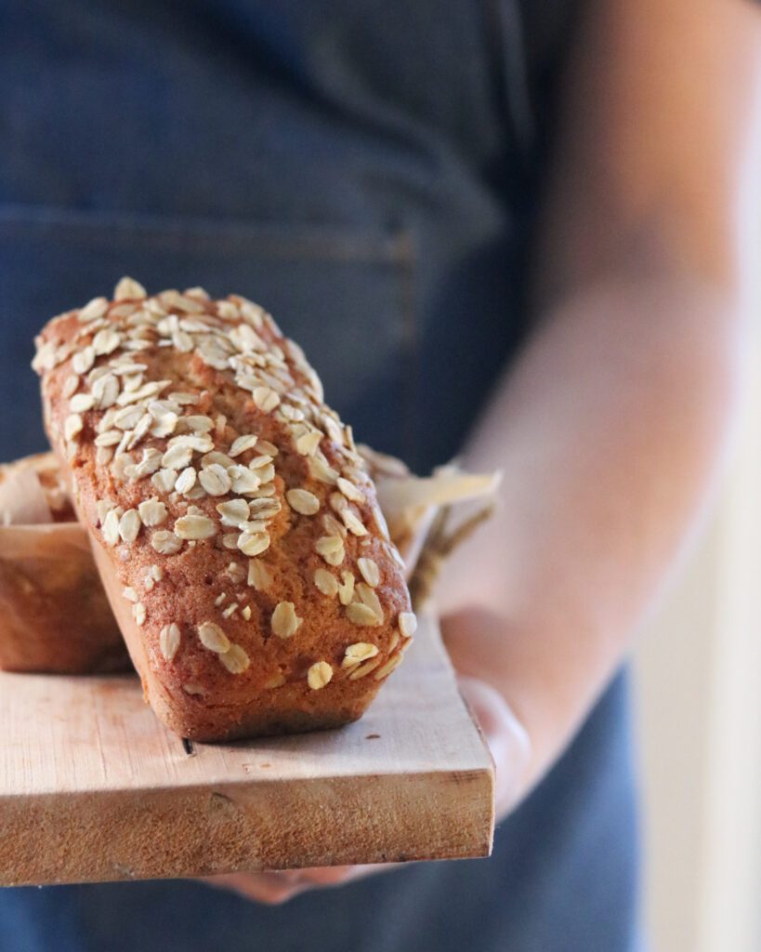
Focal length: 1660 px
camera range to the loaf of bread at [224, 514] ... 17in
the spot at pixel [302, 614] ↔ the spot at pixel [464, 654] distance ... 6in
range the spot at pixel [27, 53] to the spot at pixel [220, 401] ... 9in
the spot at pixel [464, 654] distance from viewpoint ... 23in
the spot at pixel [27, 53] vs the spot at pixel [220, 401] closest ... The spot at pixel [220, 401]
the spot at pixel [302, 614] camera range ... 17in
